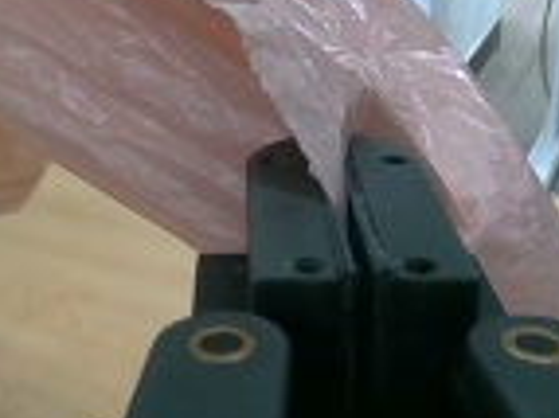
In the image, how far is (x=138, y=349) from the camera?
384 millimetres

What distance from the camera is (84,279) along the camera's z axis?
0.432 metres

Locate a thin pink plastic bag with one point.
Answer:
[111, 25]

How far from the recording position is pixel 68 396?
0.358 meters

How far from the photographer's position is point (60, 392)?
14.21 inches

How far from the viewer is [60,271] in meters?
0.439
